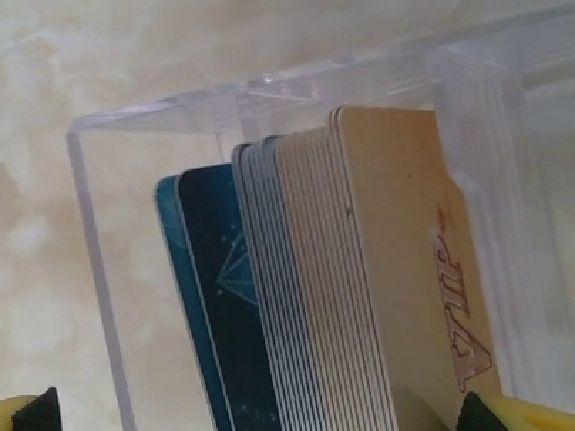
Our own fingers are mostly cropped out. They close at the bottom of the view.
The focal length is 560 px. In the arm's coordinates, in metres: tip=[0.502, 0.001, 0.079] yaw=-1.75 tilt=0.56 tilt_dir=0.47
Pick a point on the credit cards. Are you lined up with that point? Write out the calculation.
Credit cards: at (367, 336)
Spot straight below the gripper: (258, 422)
Gap right in the picture ≈ 0.018 m
Gap up in the picture ≈ 0.017 m
Picture right, in the arm's axes = (cos(yaw), sin(yaw)) = (cos(-1.75), sin(-1.75)) = (-0.178, -0.984)
Picture up, in the arm's axes = (-sin(yaw), cos(yaw)) = (0.984, -0.178)
Move = gap right × picture right + gap up × picture up = 0.018 × (-0.178, -0.984) + 0.017 × (0.984, -0.178) = (0.014, -0.021) m
Goal = tip + move = (0.502, 0.001) + (0.014, -0.021) = (0.516, -0.020) m
Length of the move = √(0.014² + (-0.021)²) = 0.025 m
Lined up (within 0.02 m)? 0.025 ≥ 0.02, so no
